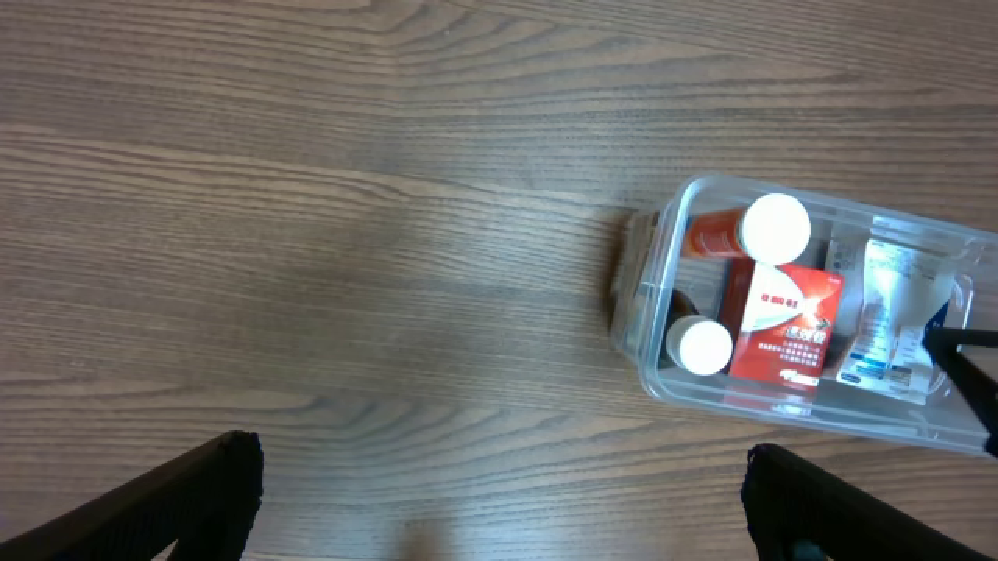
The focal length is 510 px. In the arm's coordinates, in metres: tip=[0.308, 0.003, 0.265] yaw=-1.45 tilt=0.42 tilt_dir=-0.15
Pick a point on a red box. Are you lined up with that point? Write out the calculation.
Red box: pixel (782, 298)
Spot straight below the gripper: (455, 309)
Gap right in the picture ≈ 0.226 m
Gap up in the picture ≈ 0.011 m
Picture right, in the arm's axes = (cos(yaw), sin(yaw)) = (cos(-1.45), sin(-1.45)) = (0.121, -0.993)
Picture up, in the arm's axes = (-sin(yaw), cos(yaw)) = (0.993, 0.121)
Move = gap right · picture right + gap up · picture up = 0.226 · (0.121, -0.993) + 0.011 · (0.993, 0.121) = (0.038, -0.223) m
New position = tip + move = (0.308, 0.003) + (0.038, -0.223) = (0.346, -0.220) m
Distance to move = √(0.038² + (-0.223)²) = 0.226 m
Lined up (within 0.02 m)? 0.226 ≥ 0.02, so no
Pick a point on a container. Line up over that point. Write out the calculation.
Container: pixel (714, 189)
Spot straight below the gripper: (455, 309)
Gap right in the picture ≈ 0.139 m
Gap up in the picture ≈ 0.077 m
Picture right, in the arm's axes = (cos(yaw), sin(yaw)) = (cos(-1.45), sin(-1.45)) = (0.121, -0.993)
Picture up, in the arm's axes = (-sin(yaw), cos(yaw)) = (0.993, 0.121)
Move = gap right · picture right + gap up · picture up = 0.139 · (0.121, -0.993) + 0.077 · (0.993, 0.121) = (0.093, -0.129) m
New position = tip + move = (0.308, 0.003) + (0.093, -0.129) = (0.401, -0.126) m
Distance to move = √(0.093² + (-0.129)²) = 0.159 m
Already lined up (within 0.02 m)? 0.159 ≥ 0.02, so no
